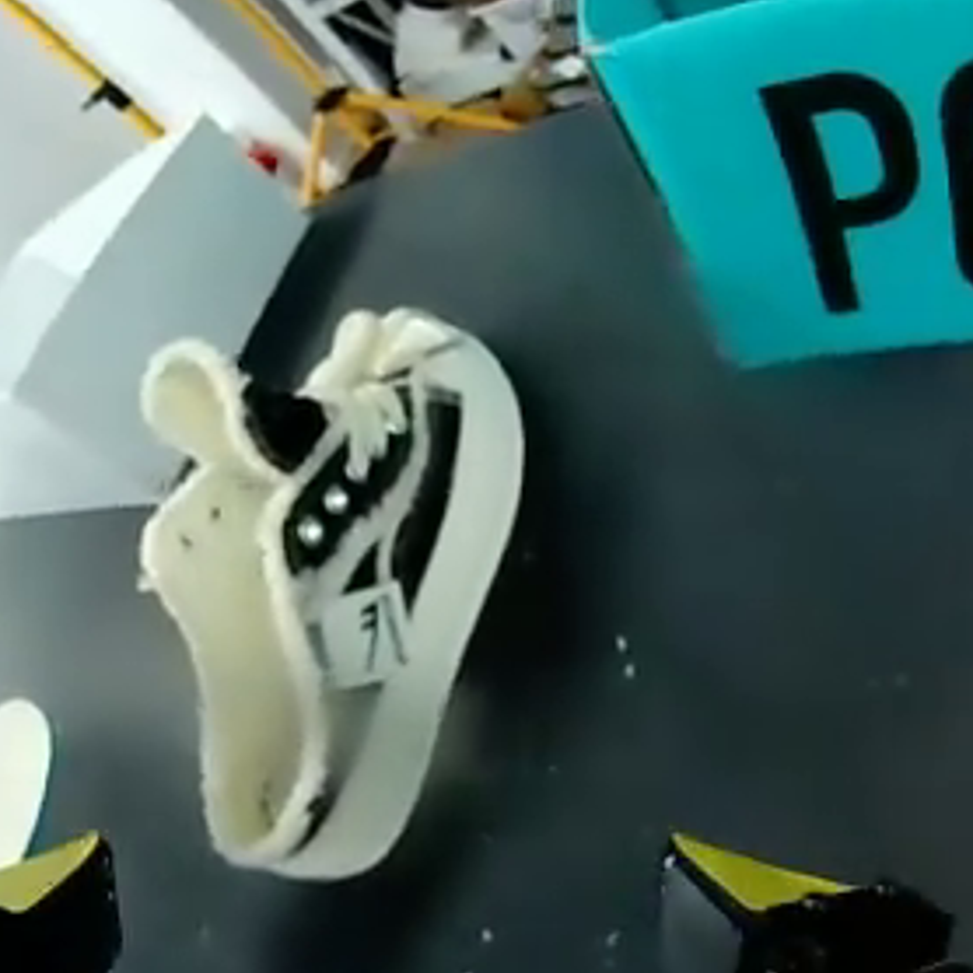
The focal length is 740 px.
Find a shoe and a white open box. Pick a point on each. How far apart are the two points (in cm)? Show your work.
Shoe: pixel (323, 568), depth ≈ 25.3 cm
White open box: pixel (110, 292), depth ≈ 44.7 cm
Difference in the image plane ≈ 25.8 cm
Depth difference = 44.7 − 25.3 = 19.4 cm
Distance = √(difference in the image plane² + depth difference²) = √(25.8² + 19.4²) = 32.3 cm
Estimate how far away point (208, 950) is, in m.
0.31
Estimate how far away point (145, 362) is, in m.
0.48
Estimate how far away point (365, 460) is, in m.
0.28
